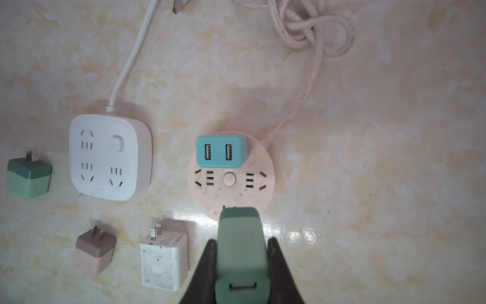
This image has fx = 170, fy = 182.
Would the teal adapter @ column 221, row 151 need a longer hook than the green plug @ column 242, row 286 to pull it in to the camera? yes
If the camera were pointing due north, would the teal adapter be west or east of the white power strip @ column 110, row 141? east
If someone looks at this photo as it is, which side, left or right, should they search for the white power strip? left
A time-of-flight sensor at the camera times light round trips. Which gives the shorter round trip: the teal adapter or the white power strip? the teal adapter
